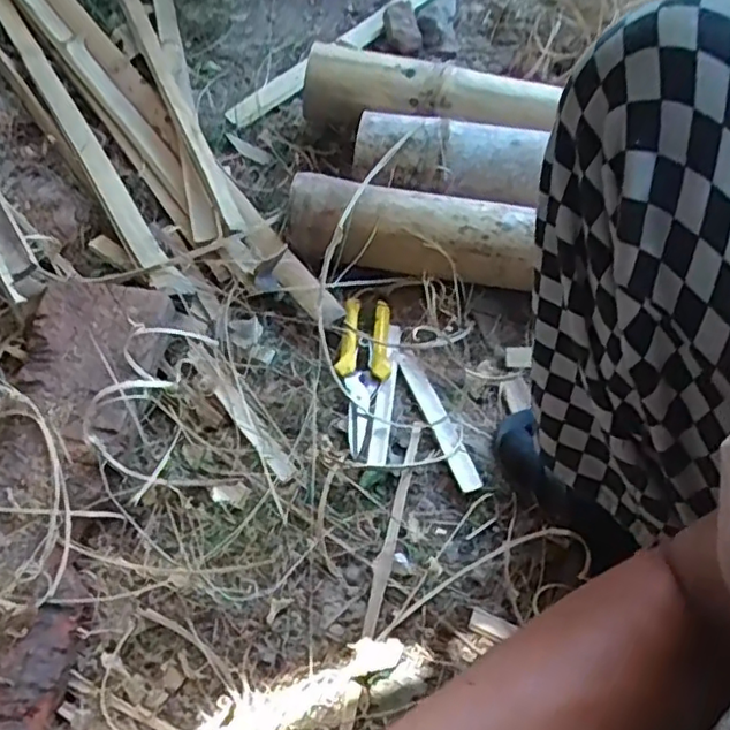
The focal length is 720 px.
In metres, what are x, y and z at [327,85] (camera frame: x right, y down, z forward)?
(-0.042, -0.314, 0.803)

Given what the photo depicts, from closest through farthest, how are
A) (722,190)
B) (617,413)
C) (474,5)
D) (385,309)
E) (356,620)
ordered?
(722,190), (617,413), (356,620), (385,309), (474,5)

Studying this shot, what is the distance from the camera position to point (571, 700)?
306 mm

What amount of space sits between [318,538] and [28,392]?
279mm

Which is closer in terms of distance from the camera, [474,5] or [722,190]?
[722,190]

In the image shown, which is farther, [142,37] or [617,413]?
[142,37]

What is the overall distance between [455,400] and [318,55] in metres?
0.410

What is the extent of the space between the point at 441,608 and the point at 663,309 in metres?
0.340

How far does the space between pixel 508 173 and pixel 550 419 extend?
324 millimetres

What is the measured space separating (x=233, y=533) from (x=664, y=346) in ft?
1.259

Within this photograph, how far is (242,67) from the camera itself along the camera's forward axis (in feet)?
3.032

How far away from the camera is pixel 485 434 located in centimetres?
70.0

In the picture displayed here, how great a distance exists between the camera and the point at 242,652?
22.62 inches

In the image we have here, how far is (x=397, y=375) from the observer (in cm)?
71.7

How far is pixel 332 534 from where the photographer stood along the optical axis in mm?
625

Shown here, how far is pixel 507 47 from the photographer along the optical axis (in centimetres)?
95.6

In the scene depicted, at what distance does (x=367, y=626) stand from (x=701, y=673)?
30.2 centimetres

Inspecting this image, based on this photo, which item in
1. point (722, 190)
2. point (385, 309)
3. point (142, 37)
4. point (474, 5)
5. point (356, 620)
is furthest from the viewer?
point (474, 5)

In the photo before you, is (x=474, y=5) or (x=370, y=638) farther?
(x=474, y=5)

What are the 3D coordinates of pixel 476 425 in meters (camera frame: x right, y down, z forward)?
(0.110, 0.060, 0.708)

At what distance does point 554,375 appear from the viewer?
52.1 cm

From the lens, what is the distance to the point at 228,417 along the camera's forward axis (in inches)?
26.41

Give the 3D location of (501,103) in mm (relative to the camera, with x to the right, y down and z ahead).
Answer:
(152, -292, 797)
